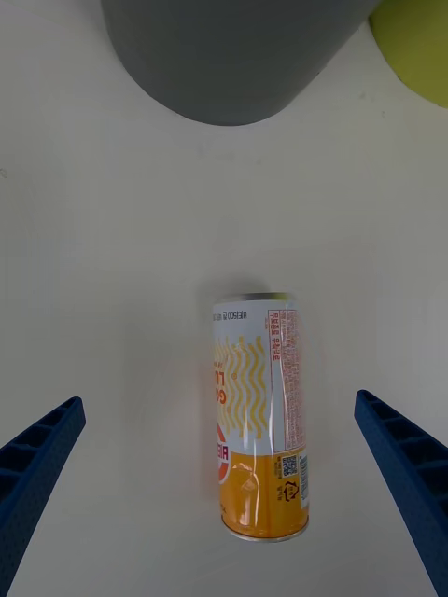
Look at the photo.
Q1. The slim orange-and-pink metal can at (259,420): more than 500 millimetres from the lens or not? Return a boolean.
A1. False

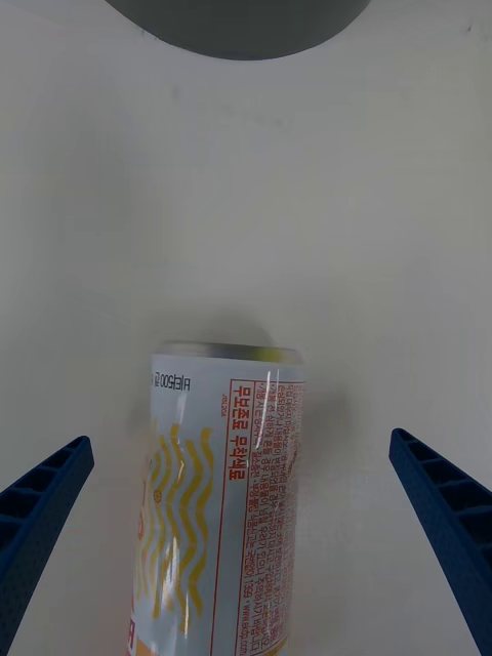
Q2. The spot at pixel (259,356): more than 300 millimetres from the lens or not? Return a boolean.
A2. False

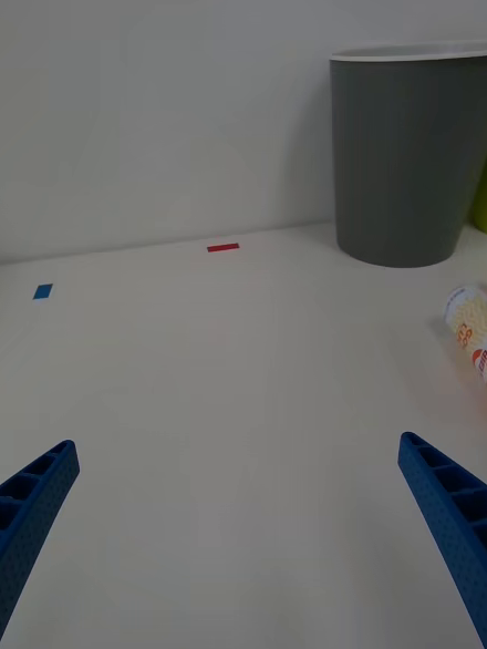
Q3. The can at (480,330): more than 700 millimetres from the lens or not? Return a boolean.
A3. False

